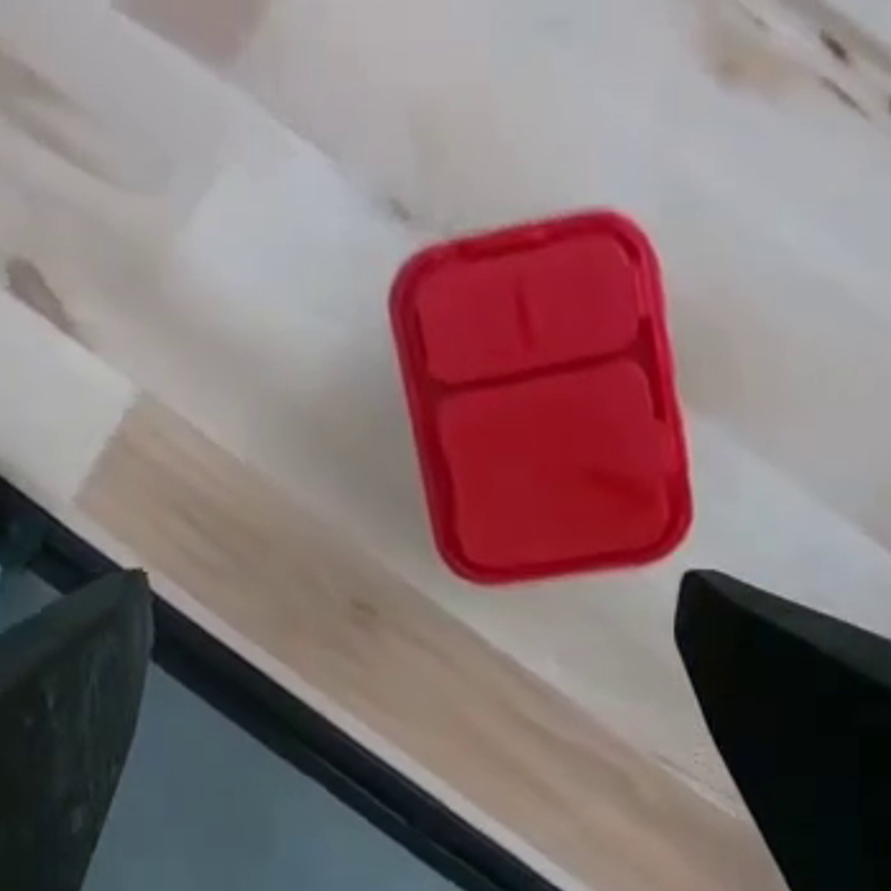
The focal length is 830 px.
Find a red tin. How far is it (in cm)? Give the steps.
Position in the image: (537, 396)
Opposite edges: (515, 225), (567, 576)
Apparent span = √((567 − 515)² + (576 − 225)²) = 355 px
Actual span ≈ 6.5 cm
Depth = focal length × actual span ÷ apparent span = 830 × 6.5 ÷ 355 = 15.2 cm
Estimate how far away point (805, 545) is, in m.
0.223
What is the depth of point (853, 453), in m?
0.217
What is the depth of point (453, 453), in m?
0.154
